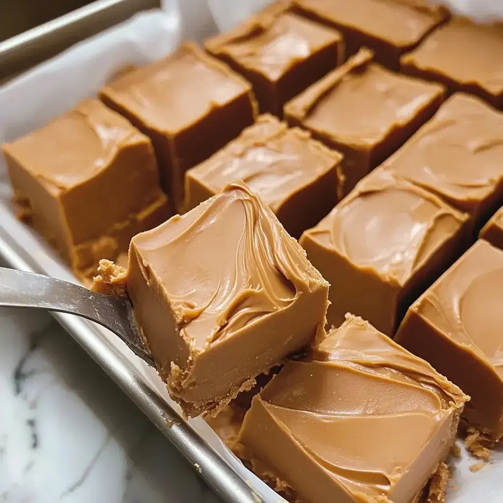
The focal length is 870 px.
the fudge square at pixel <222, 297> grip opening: 4.4 cm
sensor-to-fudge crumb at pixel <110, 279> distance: 19.8 cm
